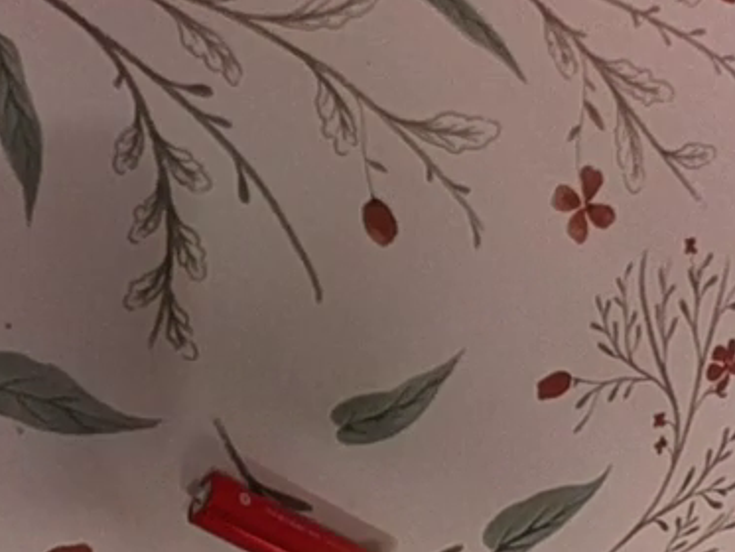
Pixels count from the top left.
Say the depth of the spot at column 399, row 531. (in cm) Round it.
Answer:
That's 13 centimeters.
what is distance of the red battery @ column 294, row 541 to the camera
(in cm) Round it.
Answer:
11 centimeters, roughly.
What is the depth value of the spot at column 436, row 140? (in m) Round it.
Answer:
Maybe 0.12 meters.
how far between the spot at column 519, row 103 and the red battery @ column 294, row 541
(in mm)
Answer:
Somewhere around 88 millimeters.
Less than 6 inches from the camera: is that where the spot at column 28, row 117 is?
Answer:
Yes
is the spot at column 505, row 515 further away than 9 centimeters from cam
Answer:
Yes
